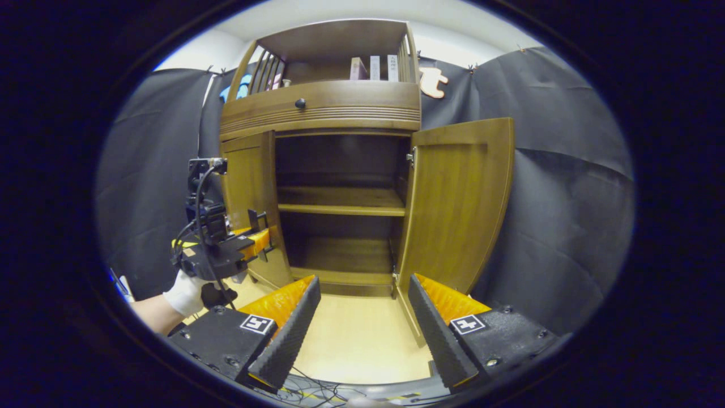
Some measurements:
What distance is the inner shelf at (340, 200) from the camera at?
53.9 cm
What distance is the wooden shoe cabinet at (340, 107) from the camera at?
36.2 cm
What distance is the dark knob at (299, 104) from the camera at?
34.4 cm
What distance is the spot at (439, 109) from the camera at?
84.6 cm
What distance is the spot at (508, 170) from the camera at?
13.8 cm
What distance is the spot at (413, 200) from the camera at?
41.5 cm
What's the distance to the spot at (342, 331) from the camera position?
42.6 cm
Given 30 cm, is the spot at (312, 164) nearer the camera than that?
nope
